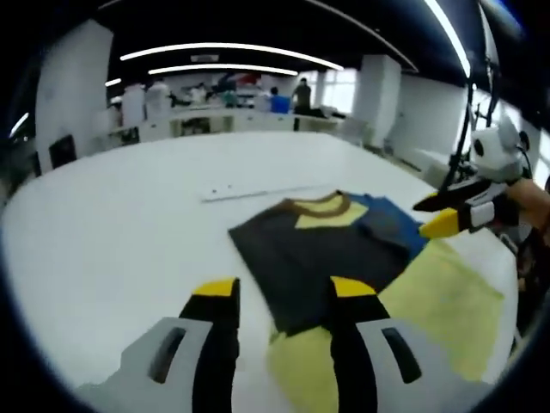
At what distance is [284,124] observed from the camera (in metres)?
2.248

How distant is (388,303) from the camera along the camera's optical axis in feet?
0.510

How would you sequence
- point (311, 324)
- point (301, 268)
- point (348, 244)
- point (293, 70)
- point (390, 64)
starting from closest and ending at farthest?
point (311, 324)
point (301, 268)
point (348, 244)
point (390, 64)
point (293, 70)

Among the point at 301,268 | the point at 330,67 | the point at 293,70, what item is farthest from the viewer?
the point at 293,70

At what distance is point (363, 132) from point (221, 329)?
9.110 ft

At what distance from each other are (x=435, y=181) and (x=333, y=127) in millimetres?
1702

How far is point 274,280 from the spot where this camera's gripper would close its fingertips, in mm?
60

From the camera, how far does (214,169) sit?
1.386 ft

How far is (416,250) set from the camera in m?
0.224

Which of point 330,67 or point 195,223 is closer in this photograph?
point 195,223

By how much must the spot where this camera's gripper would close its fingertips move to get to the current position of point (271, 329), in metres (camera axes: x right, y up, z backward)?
(-0.007, -0.059, -0.007)

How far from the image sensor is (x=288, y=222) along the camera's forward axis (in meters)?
0.266

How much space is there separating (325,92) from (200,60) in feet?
13.678

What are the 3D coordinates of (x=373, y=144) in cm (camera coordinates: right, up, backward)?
(189.9, 120.6, -331.7)

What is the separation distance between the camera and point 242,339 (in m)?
0.121

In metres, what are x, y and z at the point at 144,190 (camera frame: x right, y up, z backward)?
(-0.289, 0.025, -0.307)

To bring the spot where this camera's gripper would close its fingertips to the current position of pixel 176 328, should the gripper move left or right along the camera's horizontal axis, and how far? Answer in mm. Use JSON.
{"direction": "left", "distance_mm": 40}

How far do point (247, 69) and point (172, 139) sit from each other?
5823 mm

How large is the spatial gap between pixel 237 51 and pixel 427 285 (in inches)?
249.40

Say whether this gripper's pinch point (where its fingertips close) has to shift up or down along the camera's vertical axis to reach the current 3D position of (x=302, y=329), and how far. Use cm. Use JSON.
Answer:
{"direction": "down", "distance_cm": 6.0}

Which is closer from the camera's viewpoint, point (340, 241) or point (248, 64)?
point (340, 241)

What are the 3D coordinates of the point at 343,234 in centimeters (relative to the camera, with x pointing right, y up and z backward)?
(8.9, -4.6, -25.1)

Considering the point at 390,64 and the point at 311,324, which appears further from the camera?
the point at 390,64

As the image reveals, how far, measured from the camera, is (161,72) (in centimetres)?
375.4

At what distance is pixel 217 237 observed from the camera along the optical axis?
0.228m

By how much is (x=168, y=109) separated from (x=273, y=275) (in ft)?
7.379

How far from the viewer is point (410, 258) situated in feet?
0.695
